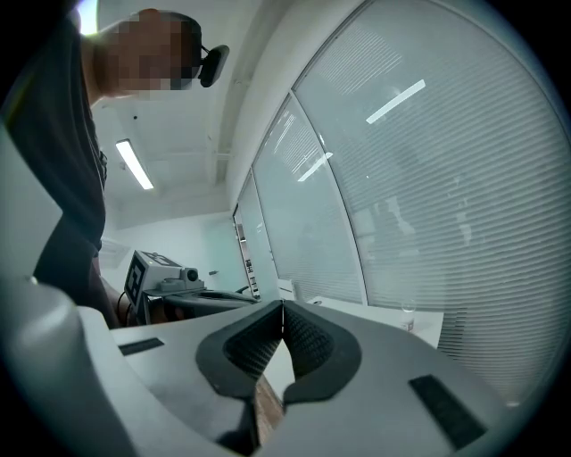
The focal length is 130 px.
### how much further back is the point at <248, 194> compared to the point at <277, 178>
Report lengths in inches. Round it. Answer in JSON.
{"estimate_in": 29}

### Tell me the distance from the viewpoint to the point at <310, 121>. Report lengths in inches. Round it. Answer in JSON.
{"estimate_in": 29}

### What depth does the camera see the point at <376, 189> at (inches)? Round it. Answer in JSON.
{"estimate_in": 20}

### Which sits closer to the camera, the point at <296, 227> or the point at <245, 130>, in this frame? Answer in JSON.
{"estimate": "point at <296, 227>"}

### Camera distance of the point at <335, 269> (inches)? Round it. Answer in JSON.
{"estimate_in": 31}

